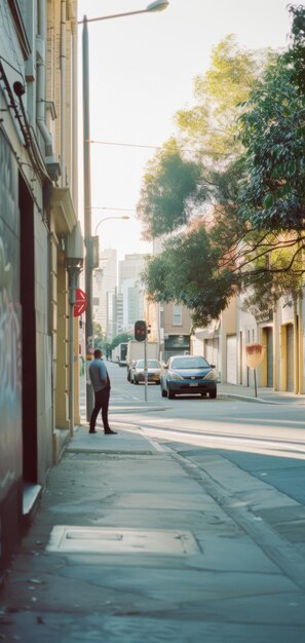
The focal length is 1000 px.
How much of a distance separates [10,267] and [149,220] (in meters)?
28.5

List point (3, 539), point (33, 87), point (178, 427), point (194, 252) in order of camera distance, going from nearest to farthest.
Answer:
point (3, 539) → point (33, 87) → point (178, 427) → point (194, 252)

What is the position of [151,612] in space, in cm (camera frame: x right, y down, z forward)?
(-1, 148, 509)

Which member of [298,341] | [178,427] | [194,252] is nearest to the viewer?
[178,427]

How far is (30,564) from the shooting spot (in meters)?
6.30

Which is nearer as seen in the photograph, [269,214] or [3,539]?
[3,539]

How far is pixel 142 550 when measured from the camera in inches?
269

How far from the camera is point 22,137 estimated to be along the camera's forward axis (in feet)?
26.2

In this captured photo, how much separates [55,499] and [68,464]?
10.8 ft

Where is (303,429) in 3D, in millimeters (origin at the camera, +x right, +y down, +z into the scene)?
(2807, 2015, 18688)

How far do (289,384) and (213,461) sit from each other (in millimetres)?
27596

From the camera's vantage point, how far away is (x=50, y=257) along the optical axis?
11.9 meters

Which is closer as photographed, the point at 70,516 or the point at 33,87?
the point at 70,516

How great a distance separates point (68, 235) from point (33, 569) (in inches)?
377

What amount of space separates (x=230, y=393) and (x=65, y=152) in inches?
878

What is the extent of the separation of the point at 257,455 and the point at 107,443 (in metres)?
2.91

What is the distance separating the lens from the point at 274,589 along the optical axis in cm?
575

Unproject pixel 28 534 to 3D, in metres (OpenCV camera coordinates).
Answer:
(-0.92, 1.57, 7.41)

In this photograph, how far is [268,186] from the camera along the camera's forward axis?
22859 mm

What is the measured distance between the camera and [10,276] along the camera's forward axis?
20.5ft

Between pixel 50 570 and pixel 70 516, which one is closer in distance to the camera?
pixel 50 570

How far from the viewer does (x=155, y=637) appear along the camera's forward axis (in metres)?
4.63

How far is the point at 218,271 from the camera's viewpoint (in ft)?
105
